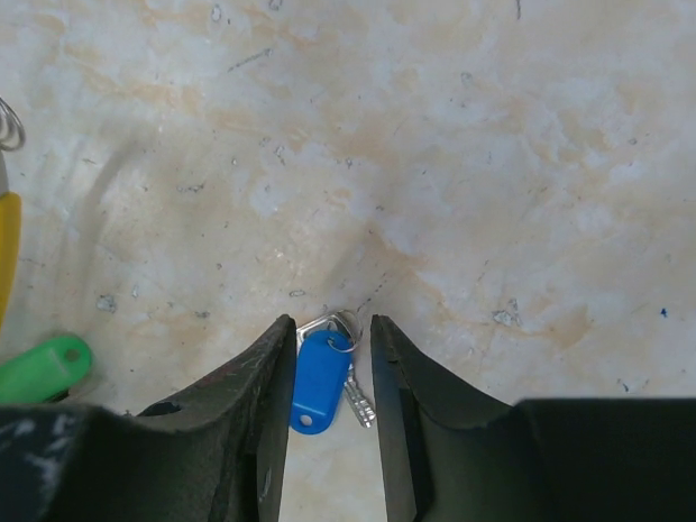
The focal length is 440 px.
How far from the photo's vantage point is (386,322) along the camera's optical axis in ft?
0.435

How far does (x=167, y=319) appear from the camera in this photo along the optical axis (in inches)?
7.50

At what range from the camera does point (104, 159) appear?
182mm

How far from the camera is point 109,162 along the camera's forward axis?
0.182 m

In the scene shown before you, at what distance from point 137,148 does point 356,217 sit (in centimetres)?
9.5

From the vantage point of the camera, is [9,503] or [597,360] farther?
[597,360]

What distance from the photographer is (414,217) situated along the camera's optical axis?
17.7 centimetres

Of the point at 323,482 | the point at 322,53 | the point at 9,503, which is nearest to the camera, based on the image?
the point at 9,503

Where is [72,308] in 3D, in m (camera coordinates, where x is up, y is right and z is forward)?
(-0.021, -0.122, 0.193)

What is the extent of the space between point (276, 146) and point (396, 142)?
4.8 cm

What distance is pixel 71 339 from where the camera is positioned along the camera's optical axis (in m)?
0.191

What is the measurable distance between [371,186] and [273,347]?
0.090m

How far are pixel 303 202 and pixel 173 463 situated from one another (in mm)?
142

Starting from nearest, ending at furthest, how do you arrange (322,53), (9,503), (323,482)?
(9,503)
(322,53)
(323,482)

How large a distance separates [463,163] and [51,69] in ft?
0.565

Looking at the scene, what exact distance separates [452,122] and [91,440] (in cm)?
16.5

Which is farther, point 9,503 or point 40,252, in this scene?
point 40,252

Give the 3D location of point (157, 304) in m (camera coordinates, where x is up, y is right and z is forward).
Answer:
(-0.019, -0.083, 0.190)

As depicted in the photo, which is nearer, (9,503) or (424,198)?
(9,503)

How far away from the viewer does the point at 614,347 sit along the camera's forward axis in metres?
0.179

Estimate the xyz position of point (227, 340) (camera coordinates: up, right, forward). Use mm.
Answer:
(-34, -52, 190)

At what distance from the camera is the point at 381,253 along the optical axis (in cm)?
18.0

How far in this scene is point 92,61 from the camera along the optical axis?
0.581ft
